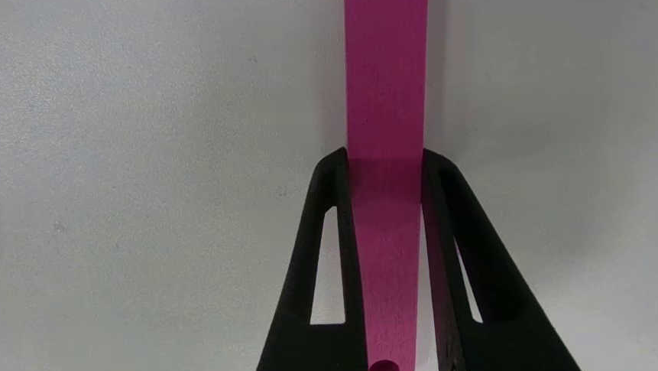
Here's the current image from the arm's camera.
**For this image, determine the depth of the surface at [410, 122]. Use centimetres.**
around 10.7 cm

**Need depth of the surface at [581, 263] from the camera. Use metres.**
around 0.131 m

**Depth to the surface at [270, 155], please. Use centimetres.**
around 12.6 cm

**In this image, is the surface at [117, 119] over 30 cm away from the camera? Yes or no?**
no

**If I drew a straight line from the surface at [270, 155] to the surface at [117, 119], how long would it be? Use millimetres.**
around 39 mm

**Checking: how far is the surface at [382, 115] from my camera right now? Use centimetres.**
around 10.6 cm

